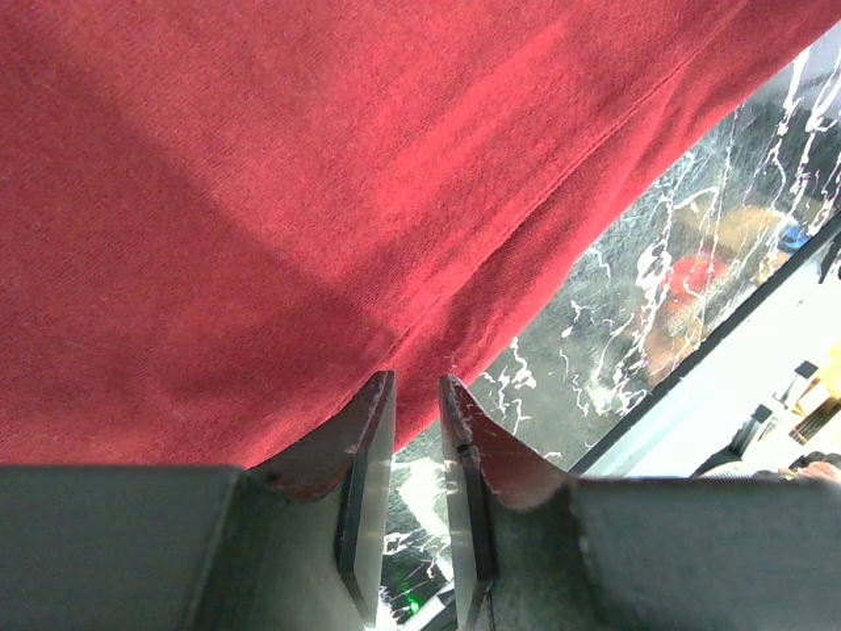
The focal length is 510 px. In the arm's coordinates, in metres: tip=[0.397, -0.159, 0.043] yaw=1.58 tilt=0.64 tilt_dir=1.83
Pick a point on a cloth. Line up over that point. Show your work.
Cloth: at (270, 203)
Where the gripper would land: (383, 351)
Offset right in the image ≈ -0.025 m
Offset up in the image ≈ 0.058 m
Image right, in the arm's axes = (cos(yaw), sin(yaw)) = (cos(1.58), sin(1.58)) = (-0.009, 1.000)
Image up, in the arm's axes = (-sin(yaw), cos(yaw)) = (-1.000, -0.009)
Move = offset right × image right + offset up × image up = -0.025 × (-0.009, 1.000) + 0.058 × (-1.000, -0.009) = (-0.058, -0.026) m
Target = tip + move = (0.397, -0.159) + (-0.058, -0.026) = (0.339, -0.185) m
Distance to move = √((-0.058)² + (-0.026)²) = 0.064 m
Lined up to begin with (within 0.02 m)? 0.064 ≥ 0.02, so no
